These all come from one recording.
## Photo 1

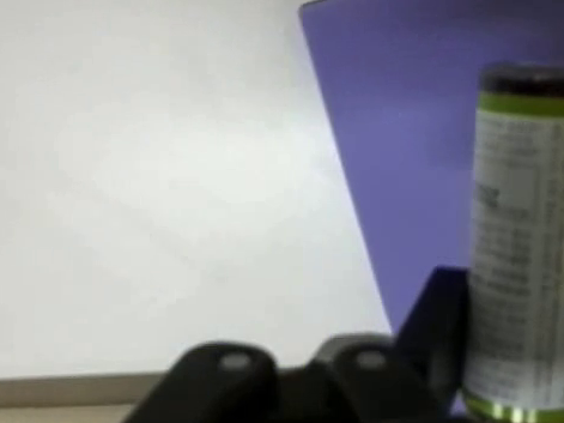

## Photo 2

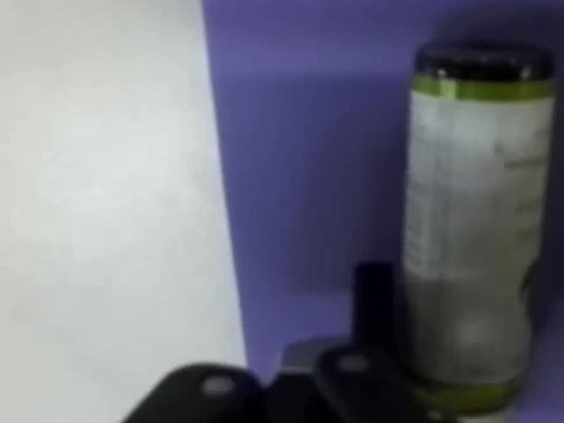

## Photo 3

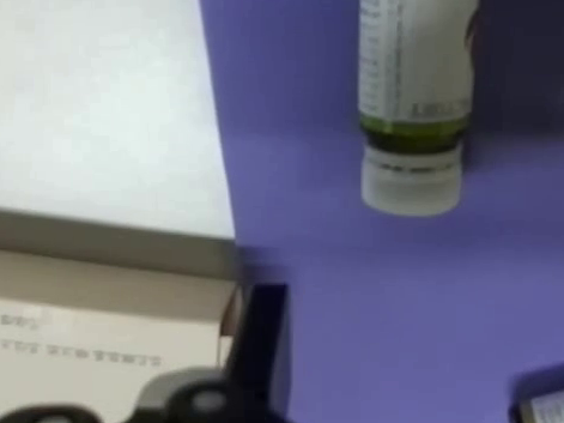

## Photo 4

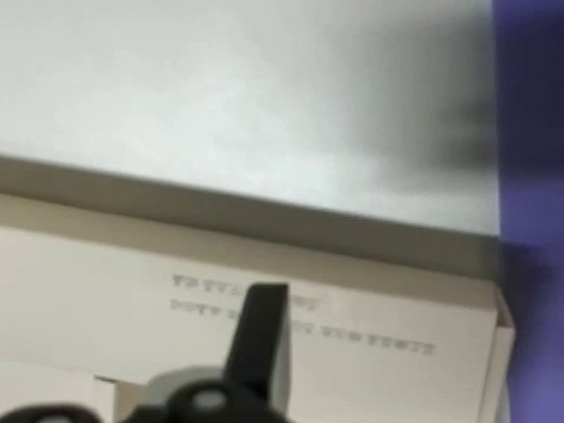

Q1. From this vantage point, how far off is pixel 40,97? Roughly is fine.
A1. 23 centimetres

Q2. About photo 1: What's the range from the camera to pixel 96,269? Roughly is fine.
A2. 28 centimetres

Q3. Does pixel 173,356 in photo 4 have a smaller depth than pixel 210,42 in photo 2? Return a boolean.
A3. false

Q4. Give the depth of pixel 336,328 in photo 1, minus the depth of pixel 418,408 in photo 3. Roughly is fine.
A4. 5 centimetres

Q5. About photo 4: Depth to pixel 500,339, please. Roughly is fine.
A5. 19 centimetres

